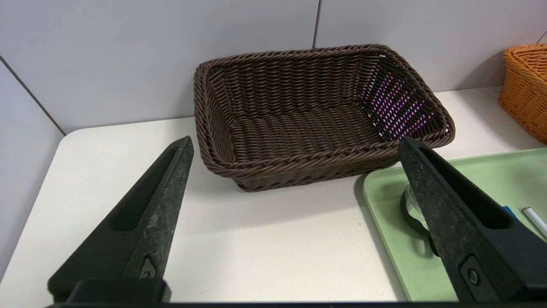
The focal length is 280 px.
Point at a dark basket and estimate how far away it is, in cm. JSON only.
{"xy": [299, 158], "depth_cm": 28.5}
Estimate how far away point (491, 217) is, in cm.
7.8
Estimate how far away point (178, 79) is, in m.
0.405
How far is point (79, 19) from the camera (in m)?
0.323
